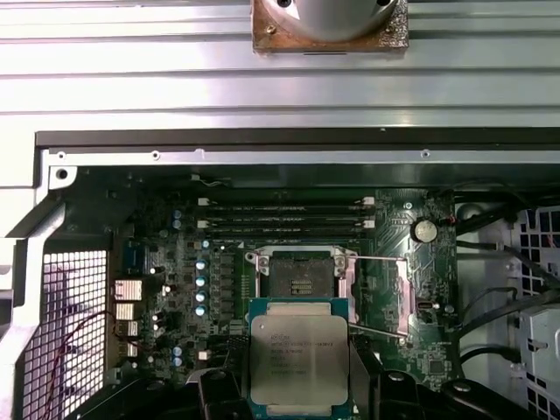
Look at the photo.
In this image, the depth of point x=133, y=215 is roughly 32.3 cm.
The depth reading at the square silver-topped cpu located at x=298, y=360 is 15.0 cm.
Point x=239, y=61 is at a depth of 35.2 cm.
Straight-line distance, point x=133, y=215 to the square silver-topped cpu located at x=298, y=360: 23.4 cm.
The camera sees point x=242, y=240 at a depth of 32.2 cm.
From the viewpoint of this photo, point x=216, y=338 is 31.5 cm away.
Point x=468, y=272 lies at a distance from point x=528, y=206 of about 7.8 cm.
